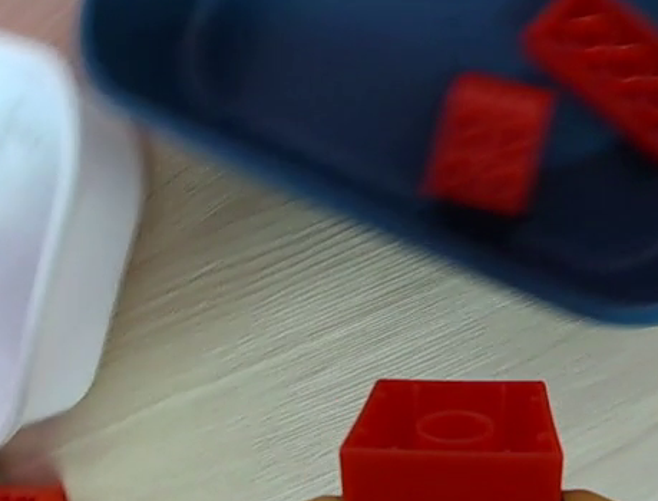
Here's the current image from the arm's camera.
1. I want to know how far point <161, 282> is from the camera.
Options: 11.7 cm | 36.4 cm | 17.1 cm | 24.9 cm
24.9 cm
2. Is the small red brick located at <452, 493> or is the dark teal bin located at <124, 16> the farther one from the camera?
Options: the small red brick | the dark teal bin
the dark teal bin
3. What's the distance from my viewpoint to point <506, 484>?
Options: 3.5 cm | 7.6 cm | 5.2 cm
7.6 cm
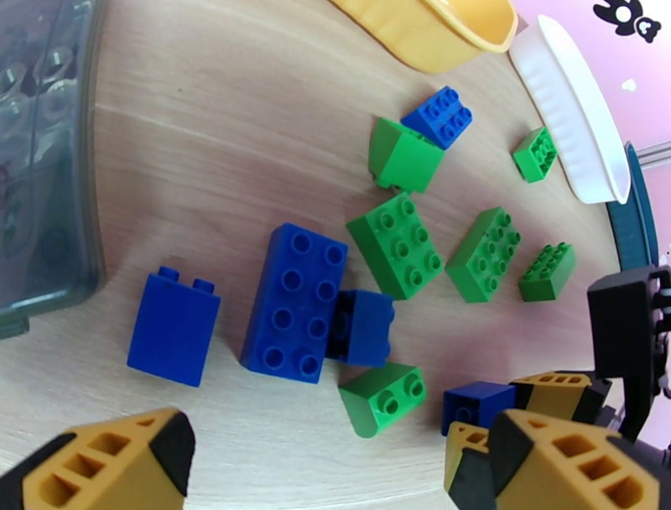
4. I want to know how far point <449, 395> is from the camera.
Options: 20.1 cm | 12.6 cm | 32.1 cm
20.1 cm
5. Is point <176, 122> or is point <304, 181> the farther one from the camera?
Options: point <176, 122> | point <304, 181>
point <304, 181>
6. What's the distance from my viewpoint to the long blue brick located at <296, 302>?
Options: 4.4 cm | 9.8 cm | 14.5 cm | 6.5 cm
14.5 cm
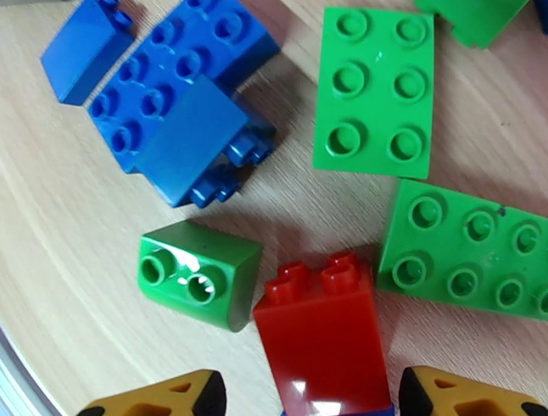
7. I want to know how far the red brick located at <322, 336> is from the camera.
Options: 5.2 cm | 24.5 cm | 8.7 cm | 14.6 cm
8.7 cm
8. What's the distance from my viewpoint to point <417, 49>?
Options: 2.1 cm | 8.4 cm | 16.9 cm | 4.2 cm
8.4 cm
